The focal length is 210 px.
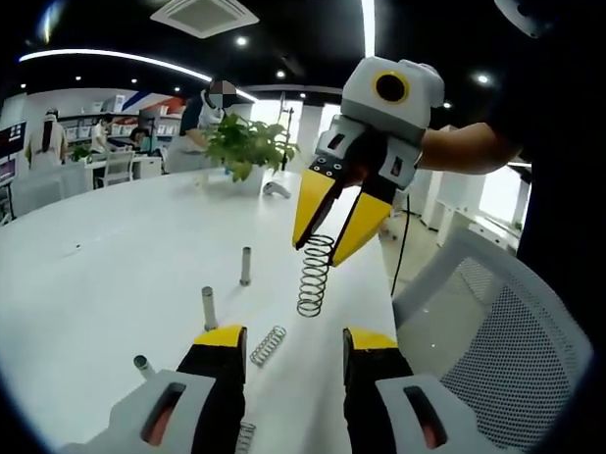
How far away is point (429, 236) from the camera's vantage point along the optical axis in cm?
369.9

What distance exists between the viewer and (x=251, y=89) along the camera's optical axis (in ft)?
14.962

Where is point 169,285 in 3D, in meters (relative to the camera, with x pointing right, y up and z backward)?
(-0.188, -0.081, -0.239)

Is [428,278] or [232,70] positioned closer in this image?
[428,278]

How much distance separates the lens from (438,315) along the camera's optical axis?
0.737 feet

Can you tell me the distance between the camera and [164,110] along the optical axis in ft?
12.259

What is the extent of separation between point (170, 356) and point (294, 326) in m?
0.147

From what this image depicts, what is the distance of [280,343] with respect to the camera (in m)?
0.197

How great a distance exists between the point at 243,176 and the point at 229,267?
1.693ft

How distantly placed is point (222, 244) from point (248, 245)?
0.175 feet

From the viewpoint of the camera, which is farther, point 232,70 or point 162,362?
point 232,70

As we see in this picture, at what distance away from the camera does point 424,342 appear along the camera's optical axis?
0.700 ft

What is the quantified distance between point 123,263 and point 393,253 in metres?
2.843

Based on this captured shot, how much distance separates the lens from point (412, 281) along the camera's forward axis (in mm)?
297

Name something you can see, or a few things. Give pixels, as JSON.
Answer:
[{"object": "mesh chair", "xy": [500, 332]}]

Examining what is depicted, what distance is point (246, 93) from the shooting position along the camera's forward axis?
15.483 feet

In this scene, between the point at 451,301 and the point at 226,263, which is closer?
the point at 451,301

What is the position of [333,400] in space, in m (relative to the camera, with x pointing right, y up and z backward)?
(0.029, -0.156, -0.137)
